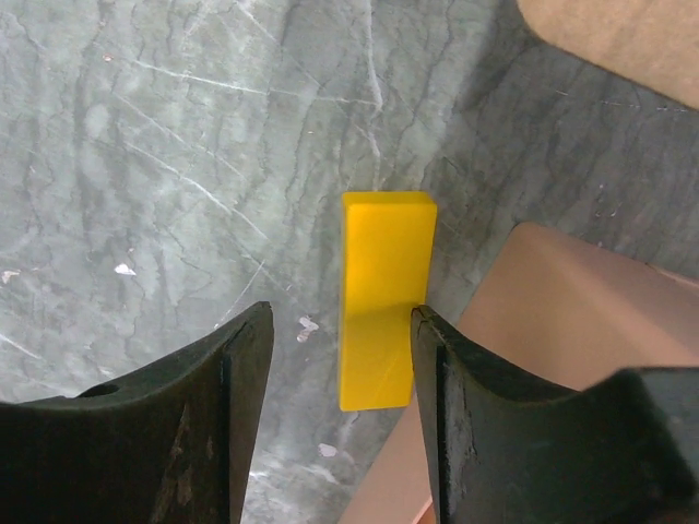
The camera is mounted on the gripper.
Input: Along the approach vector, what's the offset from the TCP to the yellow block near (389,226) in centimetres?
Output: Roughly 1.0 centimeters.
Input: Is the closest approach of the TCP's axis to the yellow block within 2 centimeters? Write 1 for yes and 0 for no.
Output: 0
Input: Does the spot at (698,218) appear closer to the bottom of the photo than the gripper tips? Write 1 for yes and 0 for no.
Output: 0.
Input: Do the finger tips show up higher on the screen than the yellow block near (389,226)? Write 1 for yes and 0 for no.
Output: 0.
